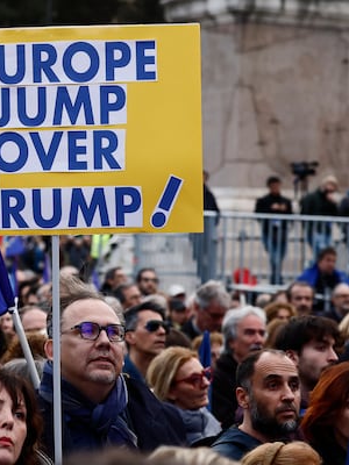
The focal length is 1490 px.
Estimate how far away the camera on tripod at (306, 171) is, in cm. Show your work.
Edges: (290, 167), (318, 164)
True size ≈ 32.4 cm
Size in the image = sqrt((318 - 290)^2 + (167 - 164)^2) = 28 px
Depth = focal length * true size / size in the image = 1490 * 32.4 / 28 = 1724.1 cm
